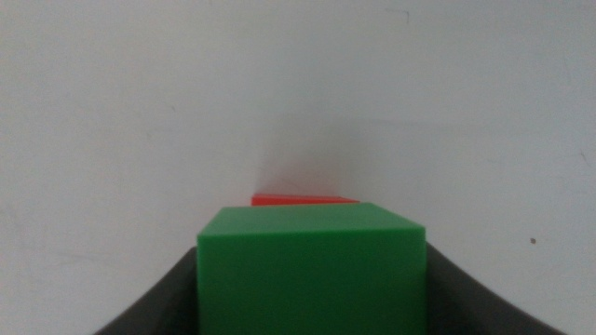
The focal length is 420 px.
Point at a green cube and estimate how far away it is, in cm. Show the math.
Location: (311, 269)
Edge pixels: (197, 268), (425, 268)
Apparent size = 425 - 197 = 228 px
Actual size: about 5.2 cm
Depth = focal length * actual size / apparent size = 420 * 5.2 / 228 = 9.6 cm
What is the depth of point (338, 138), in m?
0.229
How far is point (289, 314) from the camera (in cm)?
9.7
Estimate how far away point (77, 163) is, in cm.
21.3
